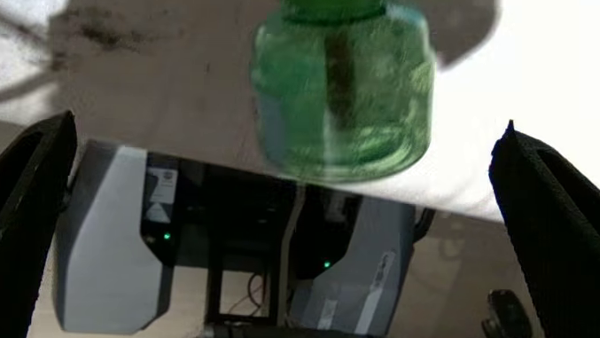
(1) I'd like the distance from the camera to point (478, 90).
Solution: 24.2 cm
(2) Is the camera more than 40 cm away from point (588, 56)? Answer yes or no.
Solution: no
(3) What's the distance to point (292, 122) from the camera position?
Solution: 14.7 cm
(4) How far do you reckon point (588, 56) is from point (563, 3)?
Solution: 2.6 cm
